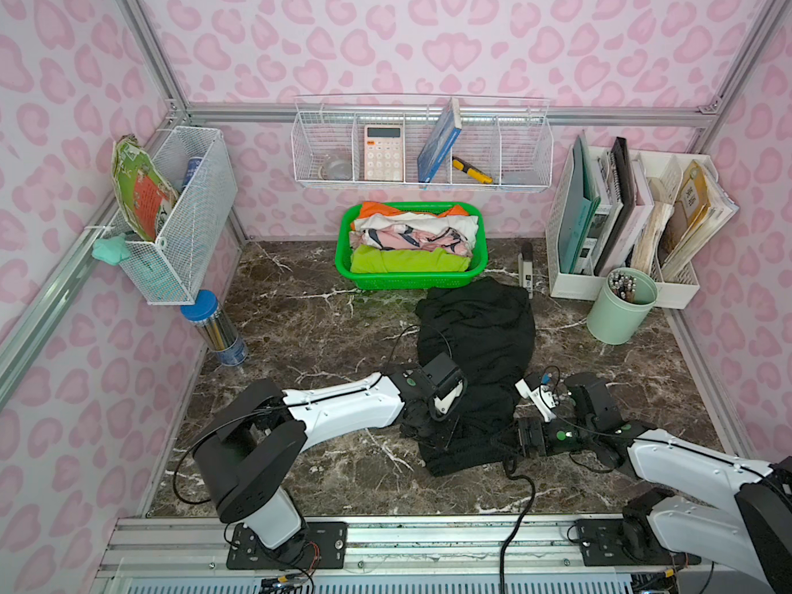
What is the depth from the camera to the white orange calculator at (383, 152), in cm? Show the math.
Actual size ≈ 12.8 cm
Edge pixels: (383, 124), (383, 181)
Size in the image = 181 - 124 = 57 px
Focal length ≈ 430 px
Distance from the camera = focal length × actual size / size in the image = 430 × 12.8 / 57 = 96.6 cm
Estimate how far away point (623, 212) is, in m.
0.90
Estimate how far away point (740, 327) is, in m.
0.94
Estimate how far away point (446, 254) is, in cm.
107.0
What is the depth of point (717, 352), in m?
1.01
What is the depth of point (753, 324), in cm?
90.4
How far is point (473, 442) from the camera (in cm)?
83.9
